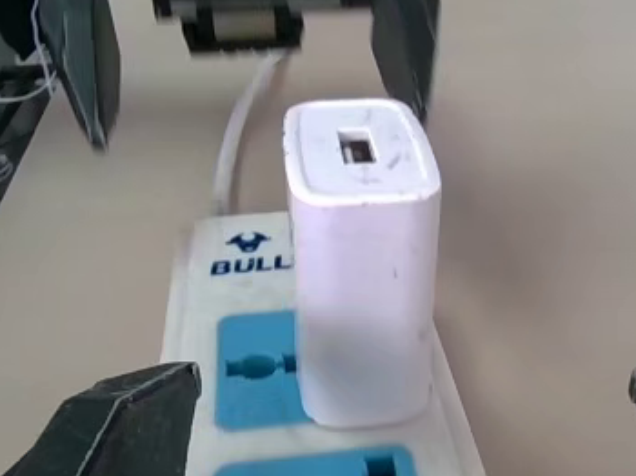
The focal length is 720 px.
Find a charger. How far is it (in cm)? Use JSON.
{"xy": [360, 271], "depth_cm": 12.1}
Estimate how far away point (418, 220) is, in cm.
11.8
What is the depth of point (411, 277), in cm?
12.3
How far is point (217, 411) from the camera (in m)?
0.142
